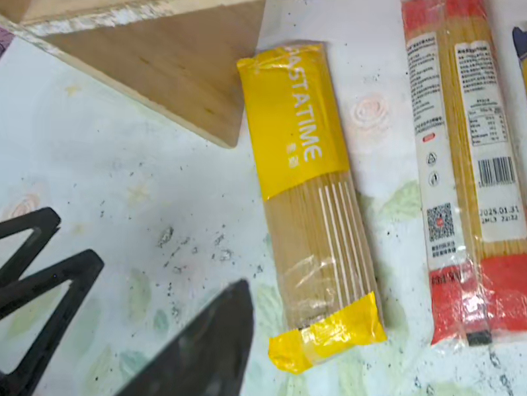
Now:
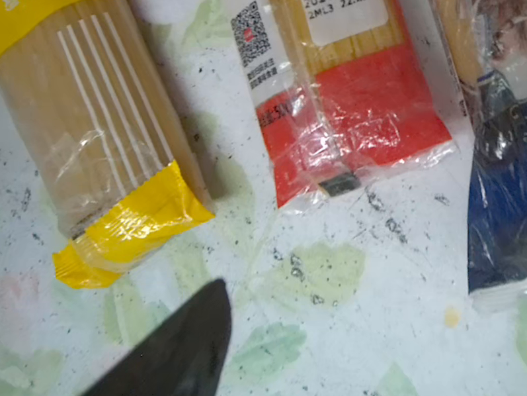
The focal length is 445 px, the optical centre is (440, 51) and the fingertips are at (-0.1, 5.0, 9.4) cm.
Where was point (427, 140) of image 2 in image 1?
out of view
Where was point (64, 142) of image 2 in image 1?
[309, 261]
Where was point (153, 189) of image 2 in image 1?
[357, 308]
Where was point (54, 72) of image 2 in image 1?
[311, 213]
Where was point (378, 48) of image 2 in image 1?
[520, 252]
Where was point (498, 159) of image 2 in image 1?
out of view
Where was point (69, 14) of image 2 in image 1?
[325, 178]
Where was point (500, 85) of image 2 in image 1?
out of view
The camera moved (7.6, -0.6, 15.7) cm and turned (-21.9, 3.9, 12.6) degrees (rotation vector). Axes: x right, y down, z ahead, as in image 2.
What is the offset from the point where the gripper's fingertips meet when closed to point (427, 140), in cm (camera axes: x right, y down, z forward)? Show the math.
In image 1: out of view, so can't triangulate
Depth ≈ 19.5 cm
Right of the camera ≈ -0.6 cm
Down from the camera ≈ 3.6 cm
From the fingertips = (right, down, depth) - fingertips = (-0.6, 3.6, 19.5) - (-0.1, 5.0, 9.4) = (-0.5, -1.4, 10.1) cm
Between the fingers? no
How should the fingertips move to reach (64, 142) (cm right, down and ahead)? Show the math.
In image 1: (309, 261)
Lens distortion: small
Without the rotation = (309, 261) rotated by (21.9, -3.9, -12.6) degrees = (318, 104)
Shift in x = 318 - 64 = 254 px
Pixels from centre = 318 - 440 = -122 px
Depth = (focal length * move right - pixels from centre * move ahead) / shift = (445 * 7.6 - (-122) * 15.7) / 254 = (3382 - (-1915.4)) / 254 = 5297.4 / 254 = 20.9 cm
Right of the camera ≈ -17.7 cm
Down from the camera ≈ 3.9 cm
From the fingertips = (right, down, depth) - fingertips = (-17.7, 3.9, 20.9) - (-0.1, 5.0, 9.4) = (-17.6, -1.1, 11.5) cm
Between the fingers? no
